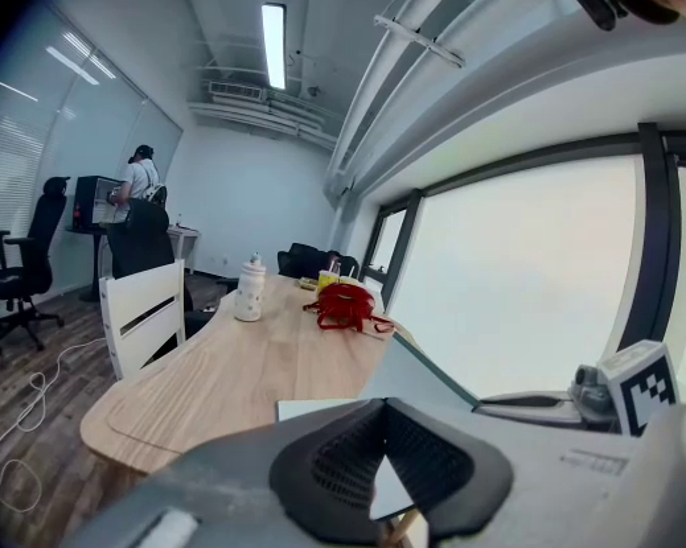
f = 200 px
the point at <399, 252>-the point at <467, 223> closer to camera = the point at <467, 223>
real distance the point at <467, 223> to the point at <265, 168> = 3283 millimeters
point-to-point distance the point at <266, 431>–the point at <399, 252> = 1762 millimeters
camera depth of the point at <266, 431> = 66 millimeters
